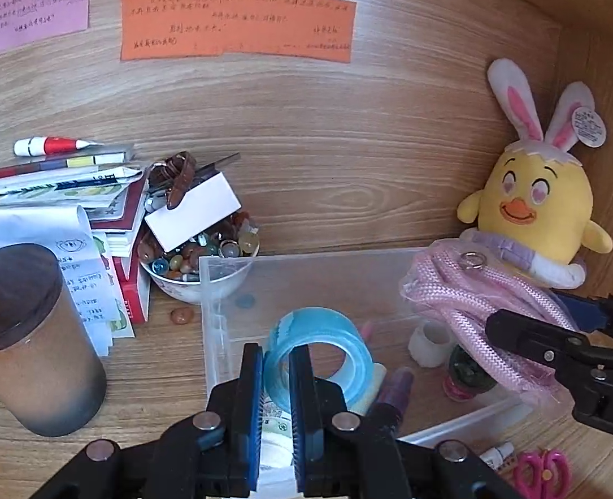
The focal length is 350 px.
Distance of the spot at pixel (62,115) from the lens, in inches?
9.4 inches.
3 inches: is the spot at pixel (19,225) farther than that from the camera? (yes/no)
Yes.
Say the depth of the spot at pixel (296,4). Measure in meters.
0.251 meters.
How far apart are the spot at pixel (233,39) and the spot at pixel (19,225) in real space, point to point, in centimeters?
22.4 centimeters.
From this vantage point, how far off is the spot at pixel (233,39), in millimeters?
256 millimeters.
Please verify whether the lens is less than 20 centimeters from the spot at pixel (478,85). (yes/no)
No.
